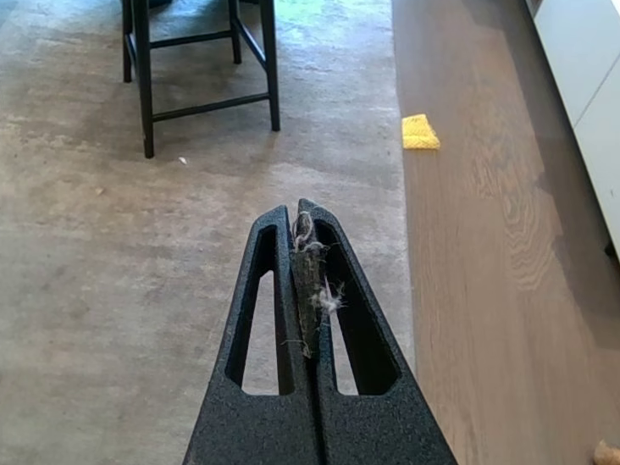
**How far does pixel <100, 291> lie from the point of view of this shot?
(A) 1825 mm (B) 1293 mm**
(B)

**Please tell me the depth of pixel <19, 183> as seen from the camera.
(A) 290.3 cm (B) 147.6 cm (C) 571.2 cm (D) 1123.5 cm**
(B)

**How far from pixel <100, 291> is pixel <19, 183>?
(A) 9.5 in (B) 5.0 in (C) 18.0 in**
(C)

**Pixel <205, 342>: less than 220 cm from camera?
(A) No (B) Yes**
(B)

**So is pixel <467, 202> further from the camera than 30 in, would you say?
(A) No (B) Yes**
(B)

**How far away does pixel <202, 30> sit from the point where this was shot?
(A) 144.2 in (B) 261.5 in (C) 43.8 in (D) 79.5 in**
(D)

